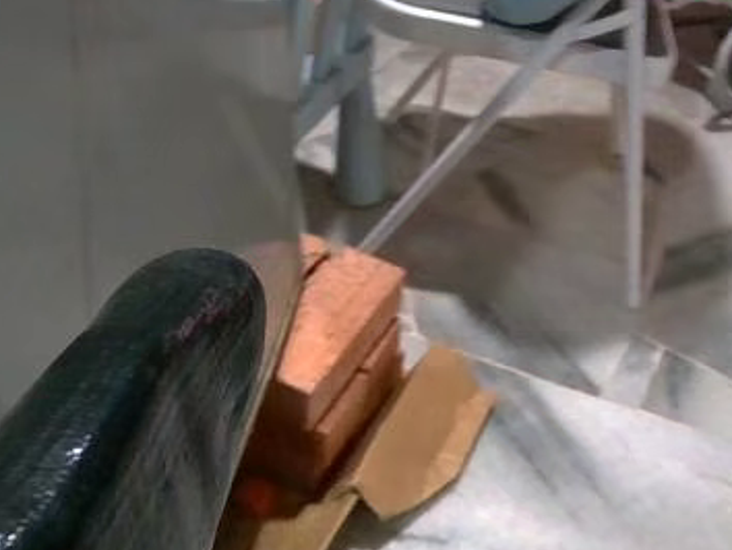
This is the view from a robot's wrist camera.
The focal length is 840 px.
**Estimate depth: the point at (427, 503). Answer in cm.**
95.9 centimeters.

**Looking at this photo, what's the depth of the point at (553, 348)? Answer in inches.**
44.5 inches.

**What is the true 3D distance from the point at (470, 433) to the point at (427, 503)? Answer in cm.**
10.2 centimeters.

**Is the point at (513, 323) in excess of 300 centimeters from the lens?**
No.

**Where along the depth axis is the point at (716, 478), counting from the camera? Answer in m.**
0.982 meters.

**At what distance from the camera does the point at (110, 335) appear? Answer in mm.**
77 millimeters.

